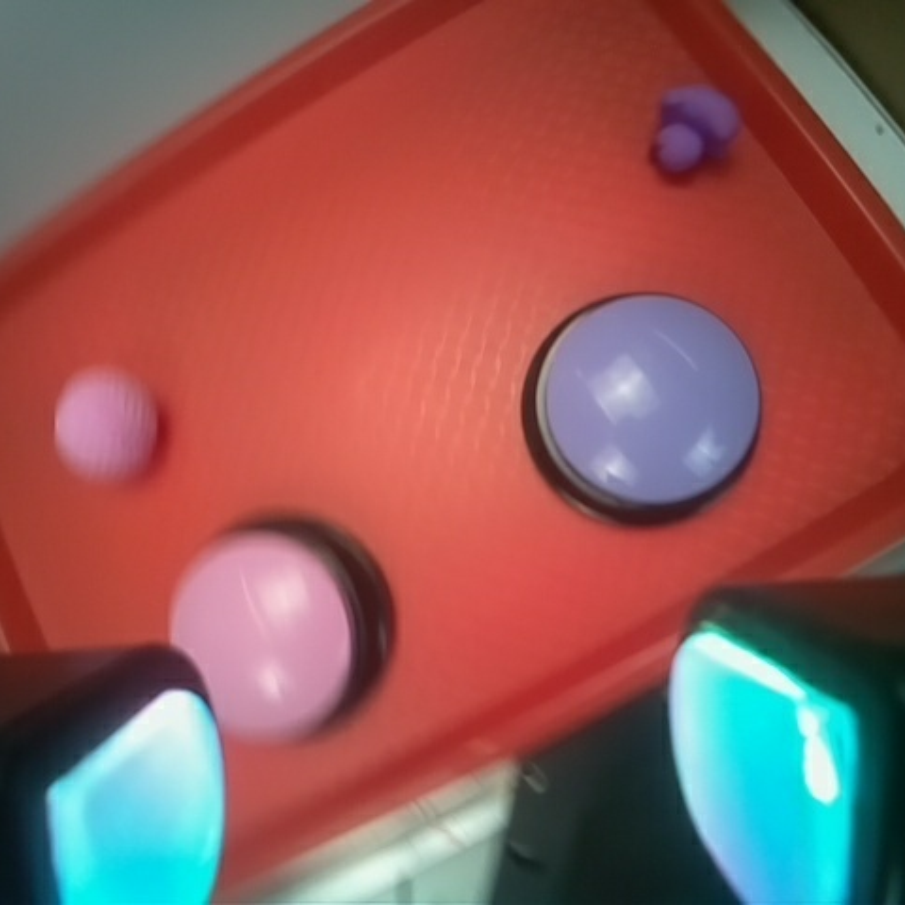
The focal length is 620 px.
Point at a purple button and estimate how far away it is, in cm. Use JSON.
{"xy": [647, 402], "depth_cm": 21.1}
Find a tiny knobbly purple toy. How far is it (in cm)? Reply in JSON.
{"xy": [692, 131], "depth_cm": 23.4}
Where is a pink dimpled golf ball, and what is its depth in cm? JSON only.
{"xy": [106, 425], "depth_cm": 25.1}
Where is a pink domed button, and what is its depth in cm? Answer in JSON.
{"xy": [266, 632], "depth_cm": 22.0}
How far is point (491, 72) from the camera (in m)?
0.270
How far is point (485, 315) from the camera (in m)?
0.258
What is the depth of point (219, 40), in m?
0.275
